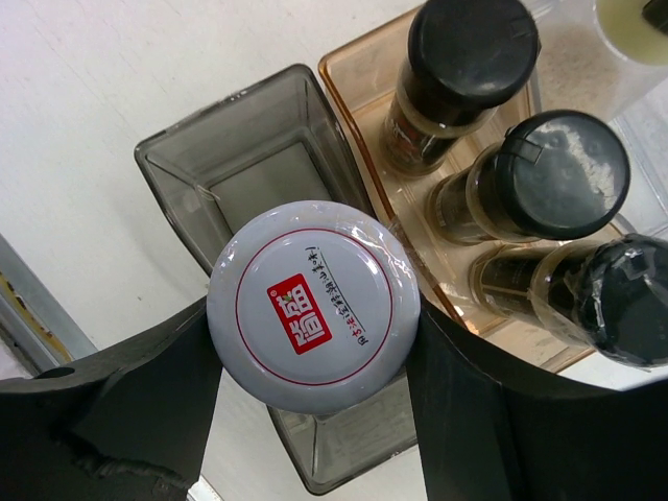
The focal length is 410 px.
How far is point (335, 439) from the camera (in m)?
0.20
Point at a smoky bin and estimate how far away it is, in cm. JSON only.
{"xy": [255, 157], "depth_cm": 22.6}
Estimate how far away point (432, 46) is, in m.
0.12
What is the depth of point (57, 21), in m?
0.23
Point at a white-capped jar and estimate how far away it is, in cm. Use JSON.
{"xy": [314, 292], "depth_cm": 11.5}
